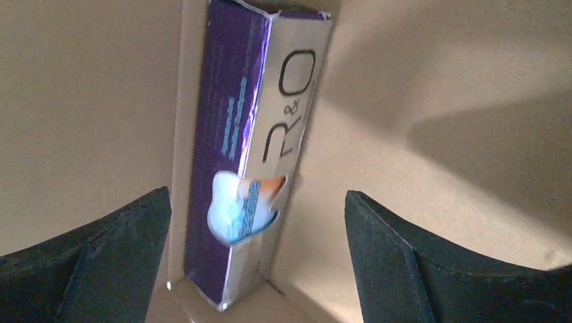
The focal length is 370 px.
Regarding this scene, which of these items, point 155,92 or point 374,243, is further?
point 155,92

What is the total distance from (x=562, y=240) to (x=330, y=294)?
13.0cm

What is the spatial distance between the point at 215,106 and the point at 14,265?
0.429 ft

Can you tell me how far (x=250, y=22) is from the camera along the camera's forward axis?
16.3cm

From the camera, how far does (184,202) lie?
8.83 inches

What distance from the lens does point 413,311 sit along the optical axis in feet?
0.262

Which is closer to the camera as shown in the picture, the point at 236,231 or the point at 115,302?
the point at 115,302

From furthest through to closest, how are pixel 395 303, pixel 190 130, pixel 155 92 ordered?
pixel 190 130 → pixel 155 92 → pixel 395 303

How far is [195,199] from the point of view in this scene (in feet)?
0.726

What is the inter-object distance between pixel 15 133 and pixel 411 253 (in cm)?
14.5

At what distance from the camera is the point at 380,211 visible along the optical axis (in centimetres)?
11.5

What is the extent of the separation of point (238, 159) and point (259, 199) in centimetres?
3.5

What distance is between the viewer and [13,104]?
13.1cm

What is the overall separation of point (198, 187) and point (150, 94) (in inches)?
2.58

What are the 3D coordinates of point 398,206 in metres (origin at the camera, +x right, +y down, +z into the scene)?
(0.059, 0.024, 0.197)

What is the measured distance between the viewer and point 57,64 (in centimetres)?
13.8

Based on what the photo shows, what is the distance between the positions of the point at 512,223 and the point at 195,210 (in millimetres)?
166

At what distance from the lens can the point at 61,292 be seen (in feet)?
0.239

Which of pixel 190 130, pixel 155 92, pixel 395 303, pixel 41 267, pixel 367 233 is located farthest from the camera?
pixel 190 130

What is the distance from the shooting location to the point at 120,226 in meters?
0.101

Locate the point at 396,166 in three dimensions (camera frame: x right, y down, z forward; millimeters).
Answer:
(57, 2, 193)

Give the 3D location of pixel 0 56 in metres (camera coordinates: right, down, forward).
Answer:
(-0.100, -0.037, 0.122)

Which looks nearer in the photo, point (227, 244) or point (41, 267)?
point (41, 267)
